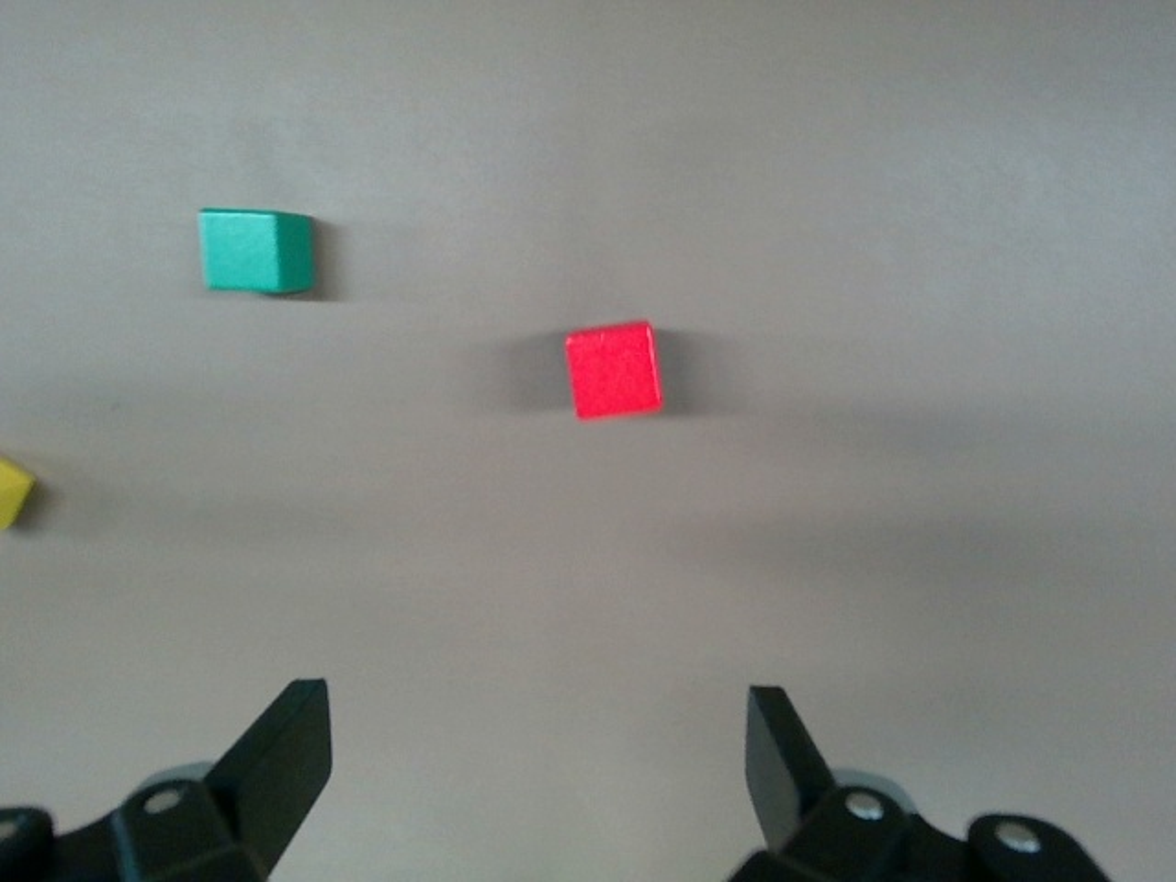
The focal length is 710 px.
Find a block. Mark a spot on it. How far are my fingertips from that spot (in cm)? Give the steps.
Where the fingertips would meet: pixel (545, 702), depth ≈ 16.4 cm
Block: pixel (254, 248), depth ≈ 43.9 cm
Ahead = object depth - fingertip depth = 43.9 - 16.4 = 27.5 cm
Right of the fingertips ≈ -19.9 cm
Down from the fingertips ≈ -18.1 cm
Total distance = √(ahead² + right² + down²) = √(27.5² + (-19.9)² + (-18.1)²) = 38.5 cm
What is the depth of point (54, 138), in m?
0.48
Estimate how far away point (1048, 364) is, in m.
0.48
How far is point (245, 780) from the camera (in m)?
0.11
